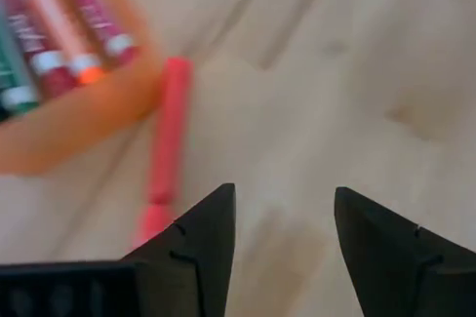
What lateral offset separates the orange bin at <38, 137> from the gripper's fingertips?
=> Left by 12.6 centimeters.
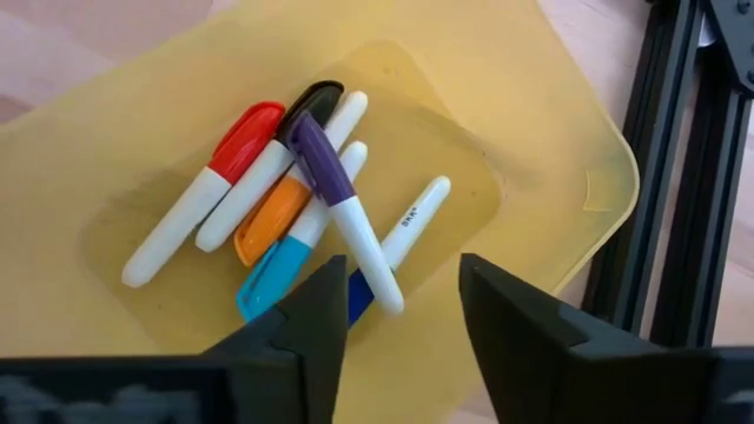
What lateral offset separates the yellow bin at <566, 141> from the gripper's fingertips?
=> Right by 9.7 centimeters.
